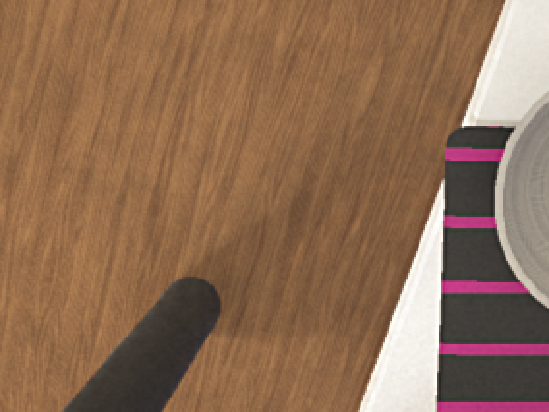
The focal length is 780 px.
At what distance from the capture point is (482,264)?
1.039 feet

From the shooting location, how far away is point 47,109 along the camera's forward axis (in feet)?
3.76

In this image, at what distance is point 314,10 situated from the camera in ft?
3.48

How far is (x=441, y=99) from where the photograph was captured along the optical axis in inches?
41.69

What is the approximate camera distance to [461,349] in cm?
32.5
